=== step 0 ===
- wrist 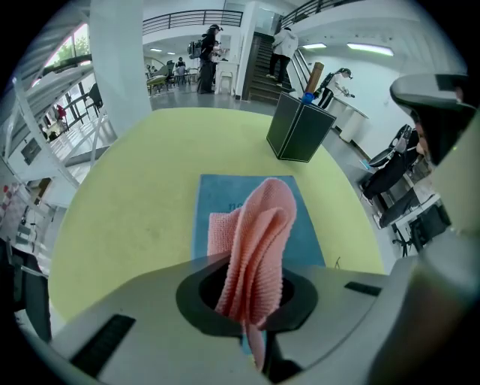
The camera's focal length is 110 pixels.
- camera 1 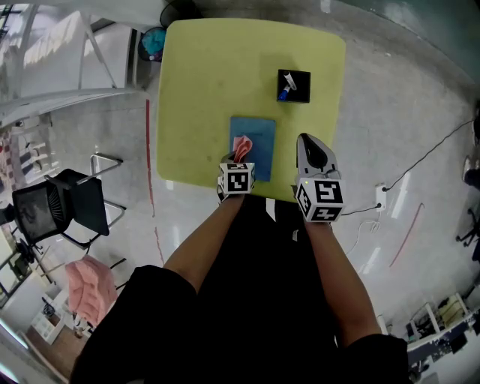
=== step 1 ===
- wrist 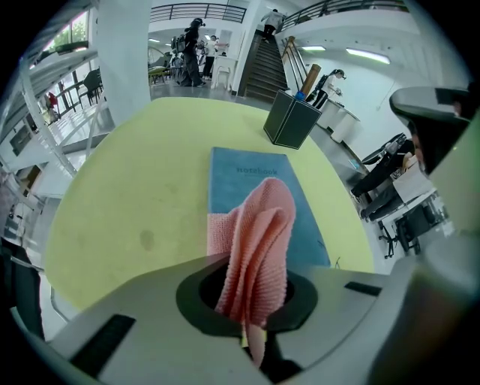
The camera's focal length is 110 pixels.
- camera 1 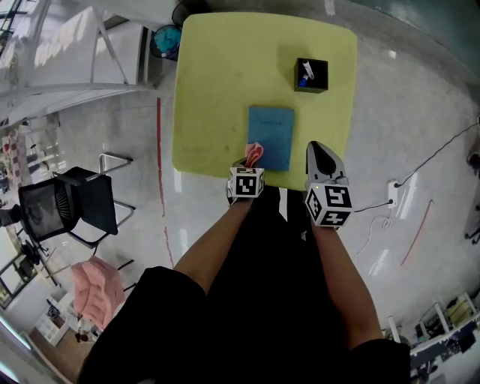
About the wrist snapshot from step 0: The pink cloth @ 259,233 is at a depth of 9 centimetres.
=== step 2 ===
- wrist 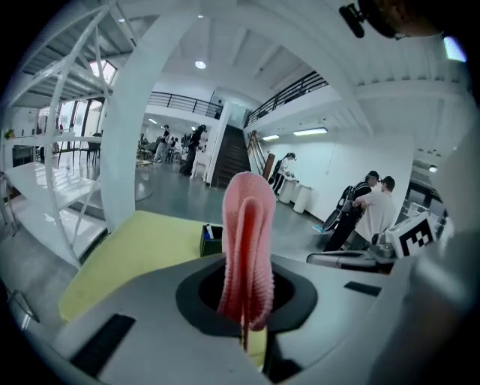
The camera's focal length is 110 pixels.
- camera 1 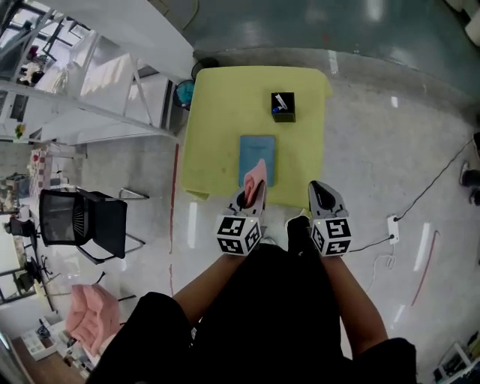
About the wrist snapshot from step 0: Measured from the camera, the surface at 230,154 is 21 centimetres away.
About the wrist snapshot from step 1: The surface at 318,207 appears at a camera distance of 18 centimetres.
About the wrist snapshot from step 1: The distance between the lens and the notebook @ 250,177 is 17 centimetres.
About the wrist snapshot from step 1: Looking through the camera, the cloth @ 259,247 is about 9 centimetres away.
